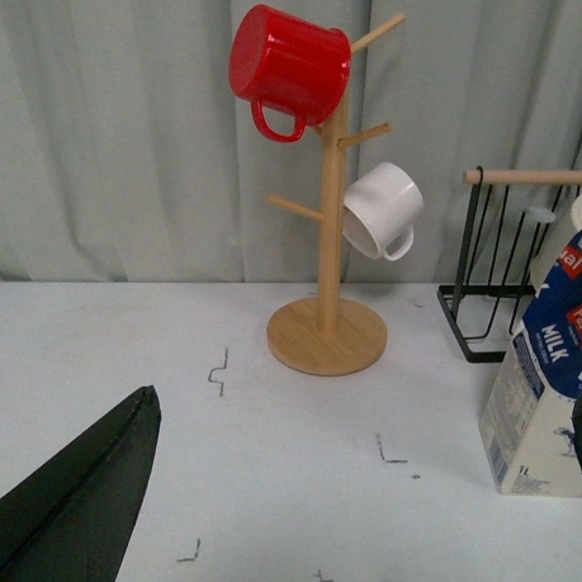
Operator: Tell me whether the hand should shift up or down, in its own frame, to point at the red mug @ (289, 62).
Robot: The gripper should go up.
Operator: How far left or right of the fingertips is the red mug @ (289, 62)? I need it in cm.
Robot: That's 2 cm to the left.
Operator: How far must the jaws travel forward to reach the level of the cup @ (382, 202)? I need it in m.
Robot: About 0.37 m, forward only.
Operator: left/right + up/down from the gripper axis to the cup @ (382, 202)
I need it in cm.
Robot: It's 6 cm to the right and 10 cm down.
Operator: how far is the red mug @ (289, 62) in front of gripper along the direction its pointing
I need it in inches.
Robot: 12 in.
